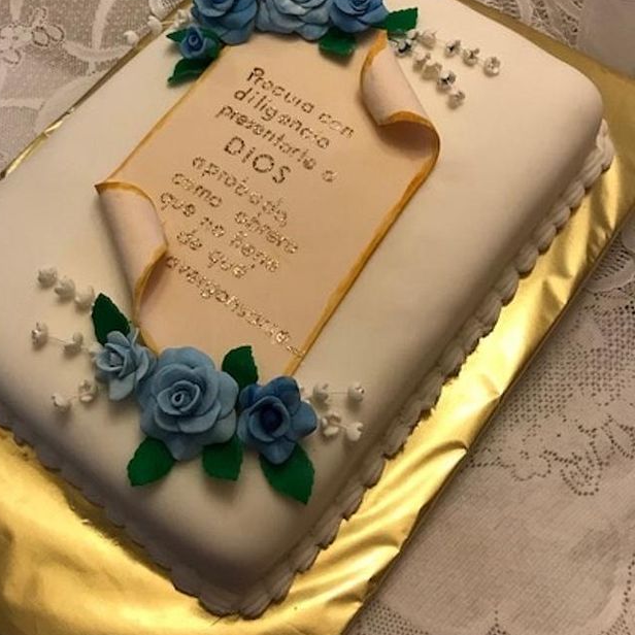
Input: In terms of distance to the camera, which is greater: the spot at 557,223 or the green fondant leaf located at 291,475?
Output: spot at 557,223
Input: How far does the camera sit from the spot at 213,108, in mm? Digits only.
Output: 860
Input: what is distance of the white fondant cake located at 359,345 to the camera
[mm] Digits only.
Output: 796
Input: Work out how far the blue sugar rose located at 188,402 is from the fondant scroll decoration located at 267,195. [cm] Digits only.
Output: 13
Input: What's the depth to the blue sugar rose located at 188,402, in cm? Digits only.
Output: 76
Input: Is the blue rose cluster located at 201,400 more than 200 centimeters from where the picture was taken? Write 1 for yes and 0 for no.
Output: 0
